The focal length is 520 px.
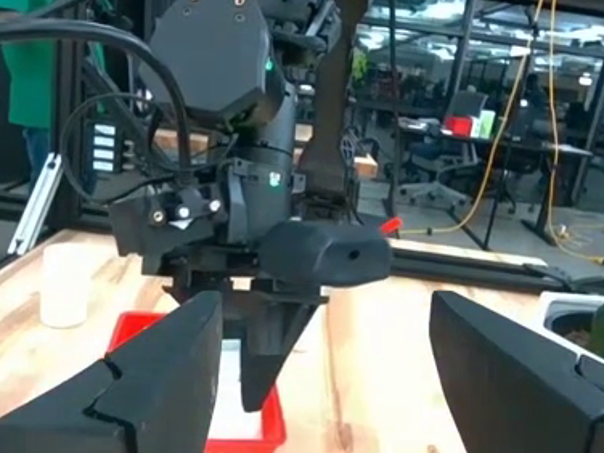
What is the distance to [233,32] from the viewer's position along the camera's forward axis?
0.258 m

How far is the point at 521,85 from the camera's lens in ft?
14.180

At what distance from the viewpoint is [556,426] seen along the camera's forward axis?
67 mm

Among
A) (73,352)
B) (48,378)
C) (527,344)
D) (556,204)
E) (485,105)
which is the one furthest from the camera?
(556,204)

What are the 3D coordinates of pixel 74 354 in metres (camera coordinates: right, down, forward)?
(-0.197, 0.110, 0.444)

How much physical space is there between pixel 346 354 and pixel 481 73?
427.7cm

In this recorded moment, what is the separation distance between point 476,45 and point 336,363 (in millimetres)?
4294

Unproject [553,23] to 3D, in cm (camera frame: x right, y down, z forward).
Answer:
(202.7, -164.0, 424.1)

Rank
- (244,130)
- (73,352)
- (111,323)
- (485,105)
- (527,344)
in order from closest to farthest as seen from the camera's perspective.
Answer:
(527,344)
(244,130)
(73,352)
(111,323)
(485,105)

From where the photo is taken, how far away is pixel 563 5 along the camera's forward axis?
4.212 m

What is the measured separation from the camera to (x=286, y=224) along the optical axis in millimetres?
284

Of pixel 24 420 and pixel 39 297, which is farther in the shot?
pixel 39 297

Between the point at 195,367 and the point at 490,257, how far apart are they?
85.4 centimetres

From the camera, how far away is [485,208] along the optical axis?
4500 millimetres

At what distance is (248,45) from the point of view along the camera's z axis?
0.258m

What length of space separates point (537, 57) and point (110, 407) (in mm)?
4864

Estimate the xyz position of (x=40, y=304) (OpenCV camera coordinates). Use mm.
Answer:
(-249, 74, 490)

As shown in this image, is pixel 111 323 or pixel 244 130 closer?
pixel 244 130

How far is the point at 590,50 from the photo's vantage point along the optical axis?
4.315m

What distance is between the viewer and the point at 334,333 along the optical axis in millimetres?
551

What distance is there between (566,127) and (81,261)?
478.5 centimetres

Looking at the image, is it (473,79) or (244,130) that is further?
(473,79)

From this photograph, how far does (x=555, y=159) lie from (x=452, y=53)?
1.215 meters
